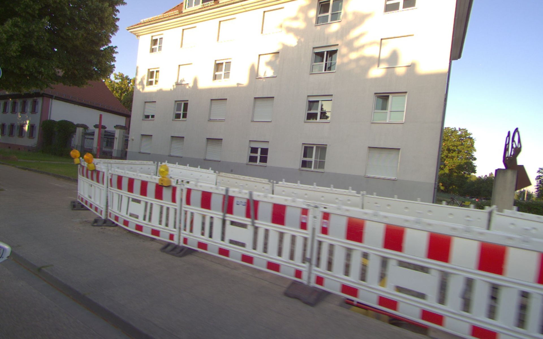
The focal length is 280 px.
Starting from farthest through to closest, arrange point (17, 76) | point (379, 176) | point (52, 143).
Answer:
1. point (52, 143)
2. point (379, 176)
3. point (17, 76)

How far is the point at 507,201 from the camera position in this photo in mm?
13005

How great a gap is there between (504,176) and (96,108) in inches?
1712

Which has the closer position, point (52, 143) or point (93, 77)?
point (93, 77)

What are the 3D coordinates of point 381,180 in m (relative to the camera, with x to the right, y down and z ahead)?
(5.43, 0.18, 13.97)

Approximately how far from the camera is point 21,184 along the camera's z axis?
30.8 ft

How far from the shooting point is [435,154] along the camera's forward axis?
12.9 metres

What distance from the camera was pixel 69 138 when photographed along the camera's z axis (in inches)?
1189

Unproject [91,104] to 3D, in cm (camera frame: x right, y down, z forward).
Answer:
(-2418, -938, 3724)

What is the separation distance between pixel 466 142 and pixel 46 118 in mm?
73679

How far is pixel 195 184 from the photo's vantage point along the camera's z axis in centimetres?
857

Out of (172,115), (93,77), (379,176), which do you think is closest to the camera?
(93,77)

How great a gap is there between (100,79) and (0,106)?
144 feet

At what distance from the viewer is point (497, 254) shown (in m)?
2.39

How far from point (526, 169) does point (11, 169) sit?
24168mm

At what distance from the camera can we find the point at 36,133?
33.7 m

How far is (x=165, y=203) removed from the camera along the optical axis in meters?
4.49

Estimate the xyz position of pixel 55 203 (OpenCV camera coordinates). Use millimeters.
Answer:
(-5418, 641, 6961)

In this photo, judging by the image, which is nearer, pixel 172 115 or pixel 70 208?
pixel 70 208

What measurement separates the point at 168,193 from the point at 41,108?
3966cm

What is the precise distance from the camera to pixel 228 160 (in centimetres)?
1886

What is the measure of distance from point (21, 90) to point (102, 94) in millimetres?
35173

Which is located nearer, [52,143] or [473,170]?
[52,143]
